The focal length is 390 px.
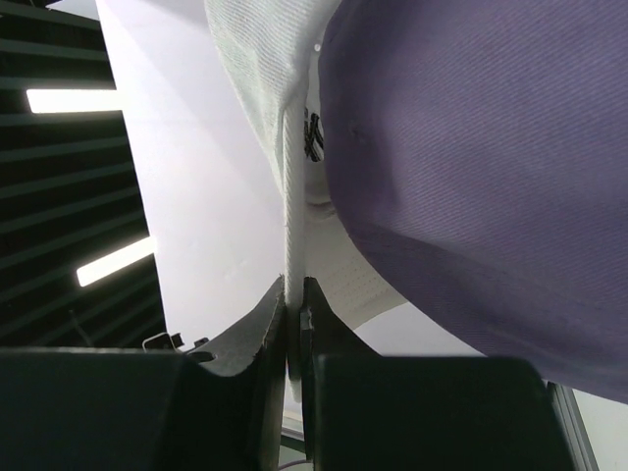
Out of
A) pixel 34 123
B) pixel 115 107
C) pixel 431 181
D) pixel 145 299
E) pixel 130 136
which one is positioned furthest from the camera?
pixel 145 299

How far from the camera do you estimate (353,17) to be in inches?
3.67

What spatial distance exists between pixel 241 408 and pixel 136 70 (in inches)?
36.51

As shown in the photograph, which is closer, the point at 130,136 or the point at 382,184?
the point at 382,184

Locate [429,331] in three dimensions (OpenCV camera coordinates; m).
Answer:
(0.236, 0.184, 0.786)

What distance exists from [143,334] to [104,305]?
0.417 metres

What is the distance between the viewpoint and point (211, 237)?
0.910 m

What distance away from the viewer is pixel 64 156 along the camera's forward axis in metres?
1.913

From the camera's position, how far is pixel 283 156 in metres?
0.108

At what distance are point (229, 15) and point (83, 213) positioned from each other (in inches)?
90.43

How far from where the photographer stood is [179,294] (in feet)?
3.379

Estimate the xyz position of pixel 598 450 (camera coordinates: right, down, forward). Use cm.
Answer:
(36.8, 27.1, 49.3)

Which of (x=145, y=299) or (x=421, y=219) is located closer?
(x=421, y=219)

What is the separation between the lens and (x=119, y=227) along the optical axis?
227.7cm

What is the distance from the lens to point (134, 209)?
7.798 feet

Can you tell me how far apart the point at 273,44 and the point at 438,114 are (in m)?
0.043

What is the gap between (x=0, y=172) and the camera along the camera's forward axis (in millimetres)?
1655

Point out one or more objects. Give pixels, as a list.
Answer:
- lavender crown [471,147]
